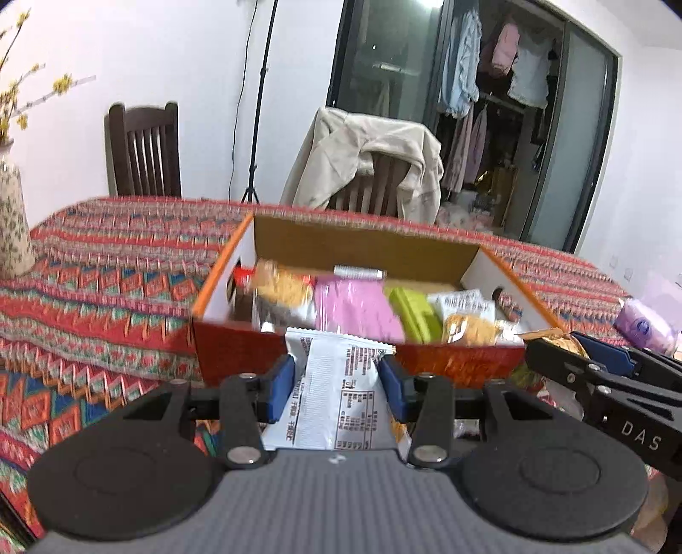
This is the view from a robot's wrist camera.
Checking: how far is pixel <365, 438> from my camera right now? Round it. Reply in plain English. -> Estimated at 12 centimetres.
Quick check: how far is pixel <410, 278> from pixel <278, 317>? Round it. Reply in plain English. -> About 25 centimetres, straight-line.
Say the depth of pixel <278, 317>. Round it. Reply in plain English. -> 25 centimetres or so.
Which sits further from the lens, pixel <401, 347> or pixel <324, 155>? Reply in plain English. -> Pixel <324, 155>, I'd say.
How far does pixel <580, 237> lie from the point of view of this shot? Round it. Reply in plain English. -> The depth is 219 centimetres.
